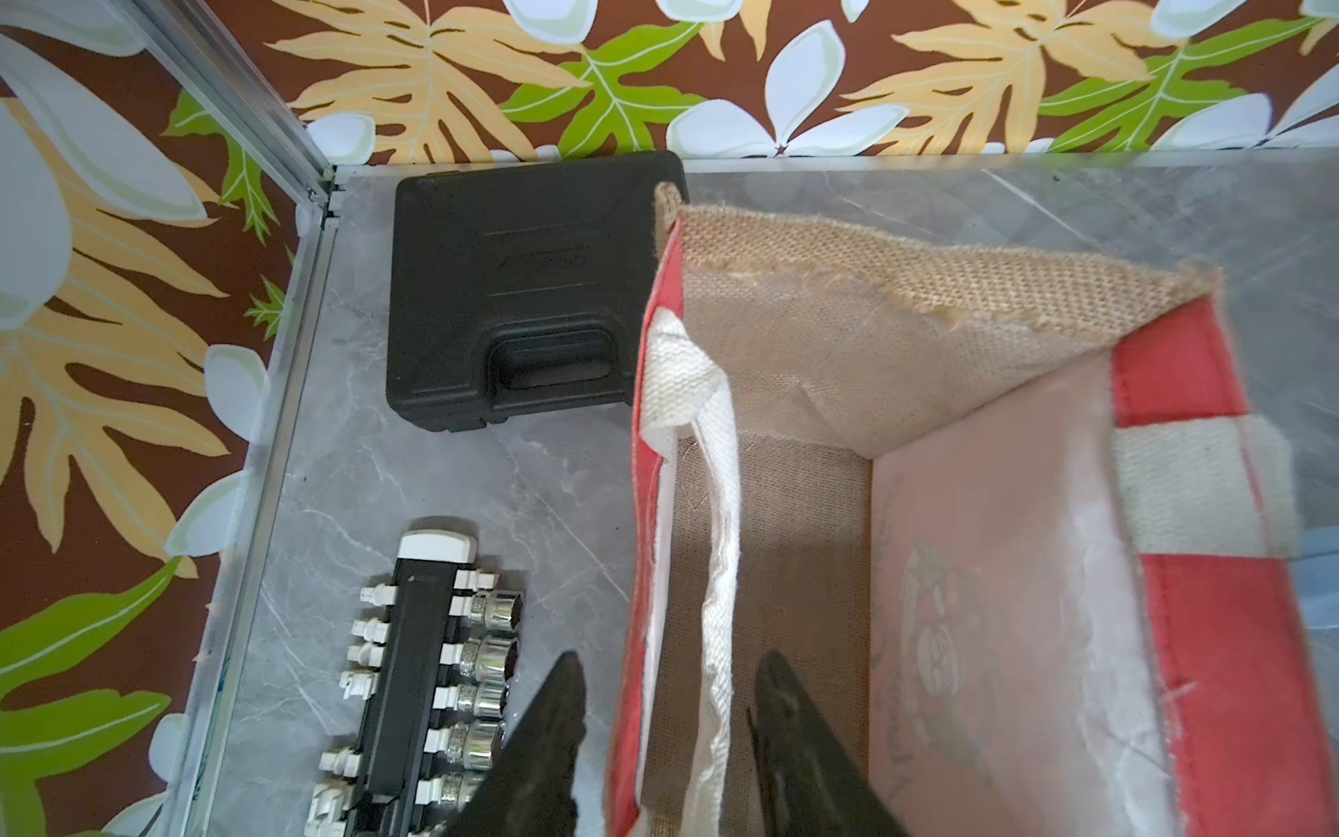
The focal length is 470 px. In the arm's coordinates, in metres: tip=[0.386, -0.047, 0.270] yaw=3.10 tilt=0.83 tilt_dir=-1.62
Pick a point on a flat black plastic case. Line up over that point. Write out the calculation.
Flat black plastic case: at (522, 290)
Going straight down, the gripper lands at: (665, 659)
Error right in the picture: about -0.103 m
Error up in the picture: about 0.212 m
Picture right, in the arm's axes = (cos(yaw), sin(yaw)) = (cos(3.10), sin(3.10)) = (-0.999, 0.042)
Picture up, in the arm's axes = (-sin(yaw), cos(yaw)) = (-0.042, -0.999)
Move = error right * picture right + error up * picture up = -0.103 * (-0.999, 0.042) + 0.212 * (-0.042, -0.999) = (0.094, -0.216) m
Goal = tip + move = (0.386, -0.047) + (0.094, -0.216) = (0.480, -0.263) m
Length of the move = sqrt(0.094^2 + (-0.216)^2) = 0.236 m
Lined up before moving (within 0.02 m)? 0.236 >= 0.02, so no
